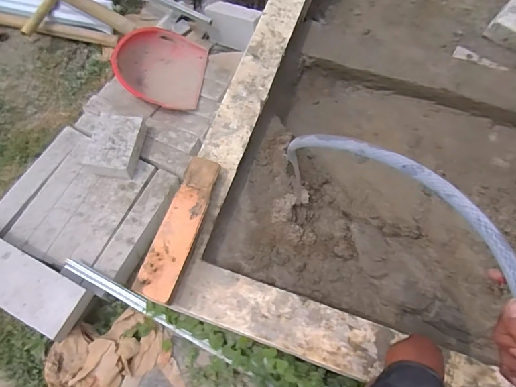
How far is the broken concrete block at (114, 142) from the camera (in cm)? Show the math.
Endpoints: (123, 116), (106, 176)
True size ≈ 27.5 cm
Size in pixels = √((123 - 106)² + (176 - 116)²) = 62 px
Focal length ≈ 370 px
Distance = focal length × true size / size in pixels = 370 × 27.5 / 62 = 164.1 cm
